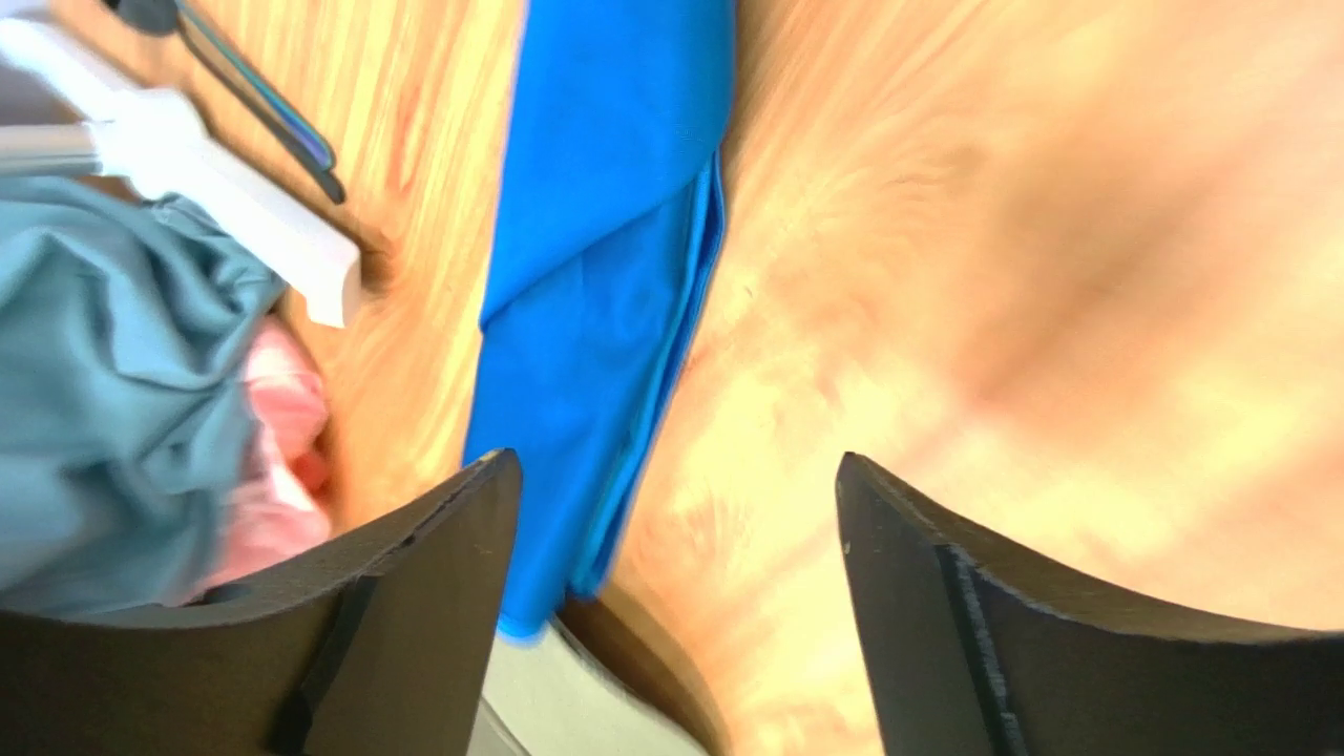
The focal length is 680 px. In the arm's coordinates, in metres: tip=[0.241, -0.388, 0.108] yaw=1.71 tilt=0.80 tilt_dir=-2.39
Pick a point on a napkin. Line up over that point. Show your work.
Napkin: pixel (608, 315)
Spot straight below the gripper: (817, 387)
Error right in the image ≈ -0.067 m
Error up in the image ≈ 0.020 m
Image right, in the arm's axes = (cos(yaw), sin(yaw)) = (cos(1.71), sin(1.71)) = (-0.139, 0.990)
Image up, in the arm's axes = (-sin(yaw), cos(yaw)) = (-0.990, -0.139)
Move = error right * image right + error up * image up = -0.067 * (-0.139, 0.990) + 0.020 * (-0.990, -0.139) = (-0.010, -0.069) m
Target = tip + move = (0.241, -0.388) + (-0.010, -0.069) = (0.231, -0.457) m
Distance to move = sqrt((-0.010)^2 + (-0.069)^2) = 0.070 m
Lined up to begin with (within 0.02 m)? 0.070 >= 0.02, so no
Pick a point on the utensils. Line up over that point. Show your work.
Utensils: pixel (253, 87)
Spot straight below the gripper: (817, 387)
Error right in the image ≈ -0.310 m
Error up in the image ≈ 0.116 m
Image right, in the arm's axes = (cos(yaw), sin(yaw)) = (cos(1.71), sin(1.71)) = (-0.139, 0.990)
Image up, in the arm's axes = (-sin(yaw), cos(yaw)) = (-0.990, -0.139)
Move = error right * image right + error up * image up = -0.310 * (-0.139, 0.990) + 0.116 * (-0.990, -0.139) = (-0.072, -0.323) m
Target = tip + move = (0.241, -0.388) + (-0.072, -0.323) = (0.169, -0.711) m
Distance to move = sqrt((-0.072)^2 + (-0.323)^2) = 0.331 m
Lined up to begin with (within 0.02 m)? 0.331 >= 0.02, so no
